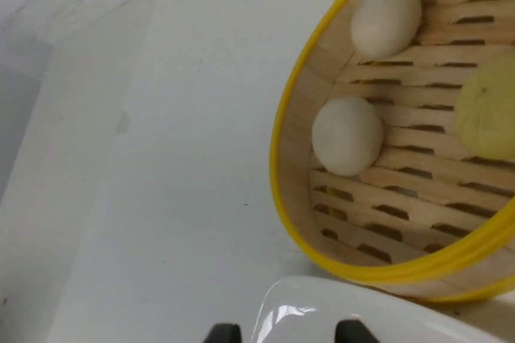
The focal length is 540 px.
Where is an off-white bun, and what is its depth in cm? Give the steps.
Location: (346, 128)
Endpoints: (326, 104), (368, 167)
Apparent span = sqrt((368 - 326)^2 + (167 - 104)^2) = 76 px
Real span: about 5.2 cm
Distance = focal length * real span / apparent span = 540 * 5.2 / 76 = 36.9 cm
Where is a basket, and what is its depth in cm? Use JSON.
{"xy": [444, 228], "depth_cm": 31.2}
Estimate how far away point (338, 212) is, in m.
0.38
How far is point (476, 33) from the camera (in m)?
0.34
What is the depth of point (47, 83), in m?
1.34
